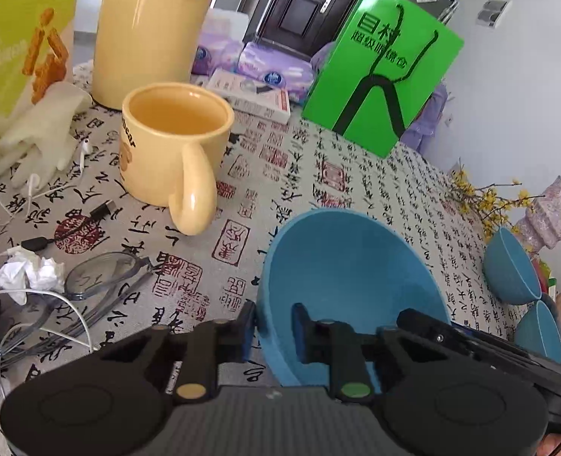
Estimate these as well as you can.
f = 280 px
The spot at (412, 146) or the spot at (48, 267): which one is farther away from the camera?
spot at (412, 146)
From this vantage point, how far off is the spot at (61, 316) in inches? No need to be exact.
5
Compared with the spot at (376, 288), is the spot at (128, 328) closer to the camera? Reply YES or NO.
YES
